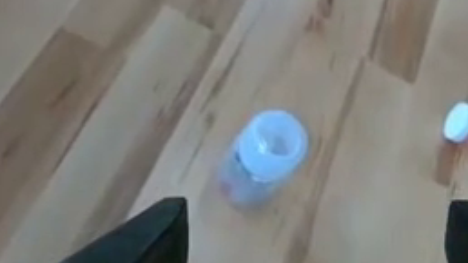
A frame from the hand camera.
Query: What gripper opening do I need for the small white bottle near <265, 156> in millimetres? Number only.
Result: 33
Query: dist the small white bottle near <265, 156> to the cap near <463, 113> in millimetres? Number only.
Result: 176
Query: Given the cap near <463, 113> and the small white bottle near <265, 156>, return the one farther from the camera.
Result: cap
